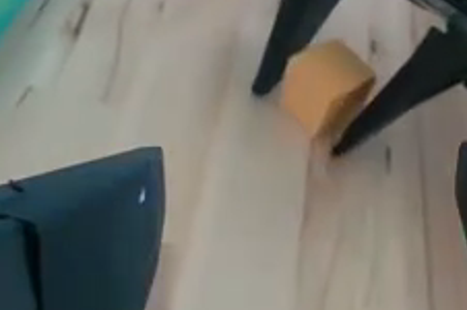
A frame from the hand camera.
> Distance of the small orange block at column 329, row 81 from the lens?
30.2 centimetres.
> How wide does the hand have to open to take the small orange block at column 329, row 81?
Around 4.0 centimetres across.
